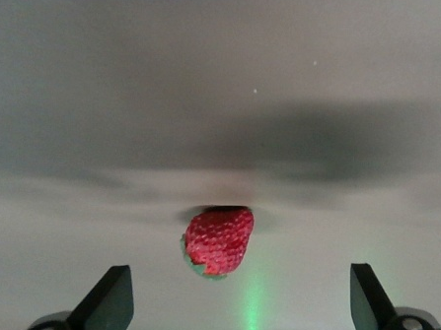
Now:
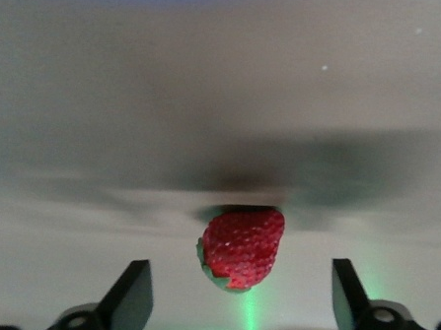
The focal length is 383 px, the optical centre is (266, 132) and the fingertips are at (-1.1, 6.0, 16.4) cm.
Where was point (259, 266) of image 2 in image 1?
[230, 255]
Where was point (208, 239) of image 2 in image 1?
[189, 234]
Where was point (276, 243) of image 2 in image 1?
[246, 236]
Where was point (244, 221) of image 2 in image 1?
[218, 218]
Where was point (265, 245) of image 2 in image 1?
[236, 238]
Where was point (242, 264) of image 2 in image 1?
[215, 253]
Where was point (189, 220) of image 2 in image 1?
[174, 220]
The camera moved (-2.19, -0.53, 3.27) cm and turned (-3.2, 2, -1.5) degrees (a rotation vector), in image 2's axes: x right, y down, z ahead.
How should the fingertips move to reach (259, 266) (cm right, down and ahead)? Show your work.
In image 1: (230, 255)
Lens distortion: small
With the camera's turn undone = (230, 255) rotated by (3.2, -2, 1.5) degrees = (214, 231)
Shift in x = 214 − 259 = -45 px
Pixels from centre = 214 − 266 = -52 px
Depth = (focal length × move right − pixels from centre × move ahead) ÷ shift = (383 × (-2.19) − (-52) × 3.27) ÷ (-45) = (-838.77 − (-170.04)) ÷ (-45) = -668.73 ÷ (-45) = 14.9 cm
Right of the camera = (x − centre x) × depth ÷ focal length = (259 − 266) × 14.9 ÷ 383 = -0.3 cm
Down from the camera = (y − centre y) × depth ÷ focal length = (266 − 132) × 14.9 ÷ 383 = 5.2 cm
From the fingertips = (right, down, depth) − fingertips = (-0.3, 5.2, 14.9) − (-1.1, 6.0, 16.4) = (0.8, -0.8, -1.5) cm
Between the fingers? yes
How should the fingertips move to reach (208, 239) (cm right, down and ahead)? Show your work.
In image 1: (189, 234)
Lens distortion: small
With the camera's turn undone = (189, 234) rotated by (3.2, -2, 1.5) degrees = (174, 210)
Shift in x = 174 − 208 = -34 px
Pixels from centre = 174 − 266 = -92 px
Depth = (focal length × move right − pixels from centre × move ahead) ÷ shift = (383 × (-2.19) − (-92) × 3.27) ÷ (-34) = (-838.77 − (-300.84)) ÷ (-34) = -537.93 ÷ (-34) = 15.8 cm
Right of the camera = (x − centre x) × depth ÷ focal length = (208 − 266) × 15.8 ÷ 383 = -2.4 cm
Down from the camera = (y − centre y) × depth ÷ focal length = (239 − 132) × 15.8 ÷ 383 = 4.4 cm
From the fingertips = (right, down, depth) − fingertips = (-2.4, 4.4, 15.8) − (-1.1, 6.0, 16.4) = (-1.3, -1.6, -0.6) cm
Between the fingers? maybe
